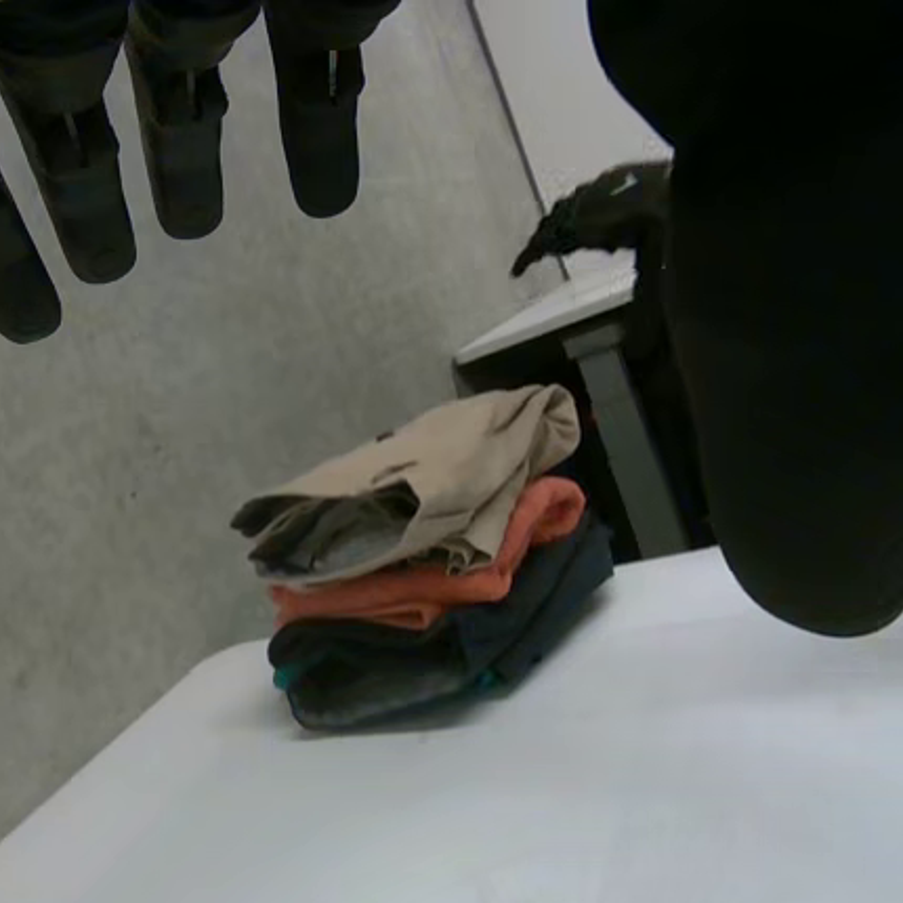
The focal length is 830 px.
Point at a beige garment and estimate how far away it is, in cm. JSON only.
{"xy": [458, 481], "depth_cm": 52.8}
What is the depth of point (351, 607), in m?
0.602
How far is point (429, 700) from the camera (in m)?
0.617
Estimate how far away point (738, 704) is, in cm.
46.2
